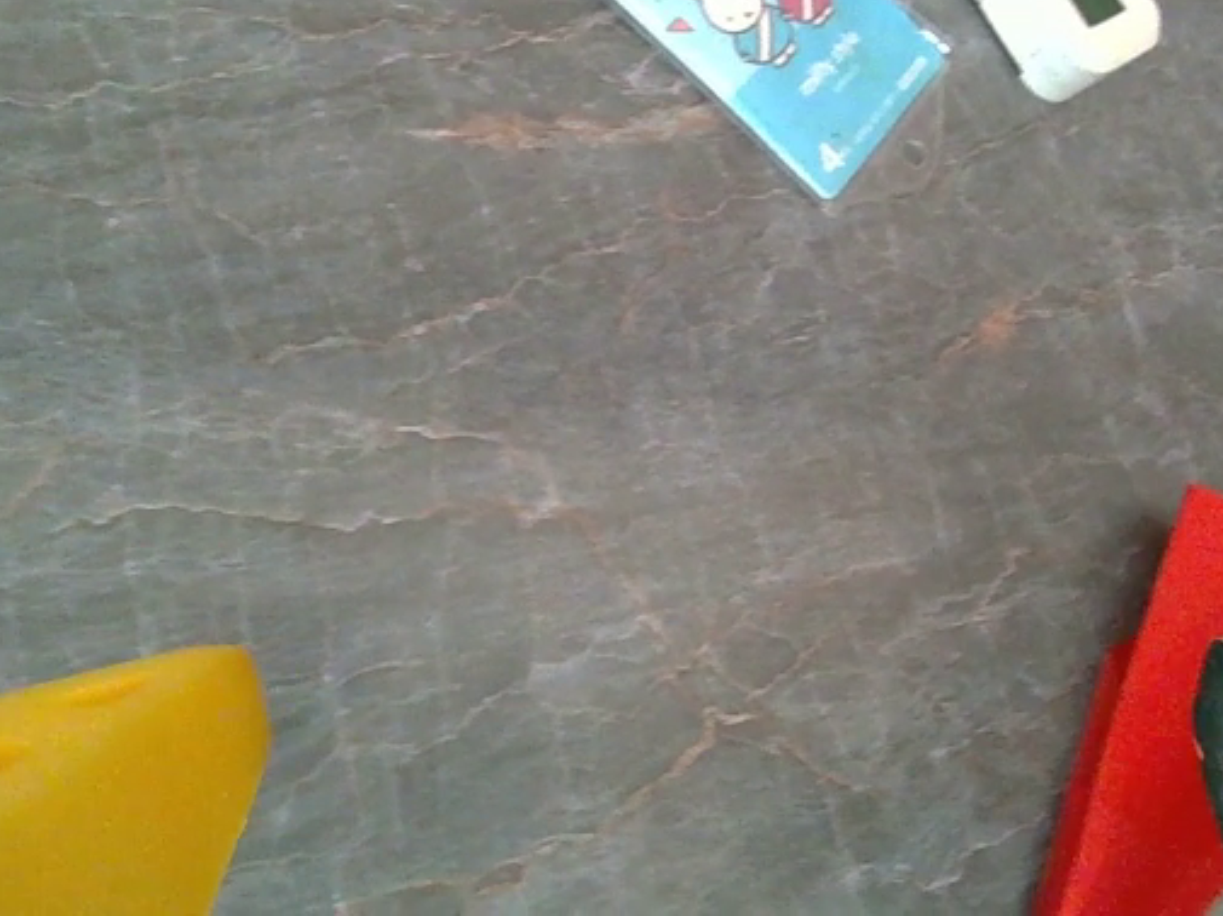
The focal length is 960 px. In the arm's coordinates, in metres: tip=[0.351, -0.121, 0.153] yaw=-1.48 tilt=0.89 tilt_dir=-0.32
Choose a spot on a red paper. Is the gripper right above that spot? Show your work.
Red paper: pixel (1139, 844)
Where the gripper would land: (458, 685)
Error right in the picture ≈ 0.182 m
Error up in the picture ≈ -0.043 m
Picture right, in the arm's axes = (cos(yaw), sin(yaw)) = (cos(-1.48), sin(-1.48)) = (0.091, -0.996)
Picture up, in the arm's axes = (-sin(yaw), cos(yaw)) = (0.996, 0.091)
Move = error right * picture right + error up * picture up = 0.182 * (0.091, -0.996) + (-0.043) * (0.996, 0.091) = (-0.026, -0.185) m
Target = tip + move = (0.351, -0.121) + (-0.026, -0.185) = (0.325, -0.306) m
Distance to move = sqrt((-0.026)^2 + (-0.185)^2) = 0.187 m
Lined up (within 0.02 m)? 0.187 >= 0.02, so no
